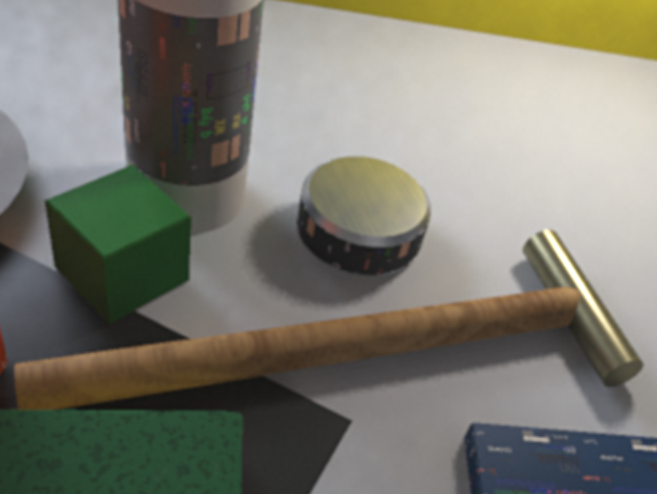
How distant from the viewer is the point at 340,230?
465mm

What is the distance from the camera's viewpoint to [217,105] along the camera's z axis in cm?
42.9

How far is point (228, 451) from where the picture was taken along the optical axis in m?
0.350

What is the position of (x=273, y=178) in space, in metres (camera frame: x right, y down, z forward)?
(-0.038, -0.048, 0.542)

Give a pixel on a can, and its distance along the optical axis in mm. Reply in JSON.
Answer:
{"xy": [362, 215], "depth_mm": 476}

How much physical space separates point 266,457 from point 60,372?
108 millimetres

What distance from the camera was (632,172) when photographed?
61.6 cm

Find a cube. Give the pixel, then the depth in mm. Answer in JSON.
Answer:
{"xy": [119, 241], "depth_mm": 404}

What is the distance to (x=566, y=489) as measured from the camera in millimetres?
381

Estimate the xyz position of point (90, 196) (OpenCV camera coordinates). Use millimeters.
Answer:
(-128, -27, 424)

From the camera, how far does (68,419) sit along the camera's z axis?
351mm

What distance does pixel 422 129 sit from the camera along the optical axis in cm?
61.3

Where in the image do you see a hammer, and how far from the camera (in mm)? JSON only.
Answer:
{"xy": [345, 340], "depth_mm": 419}

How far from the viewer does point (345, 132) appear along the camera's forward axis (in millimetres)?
593
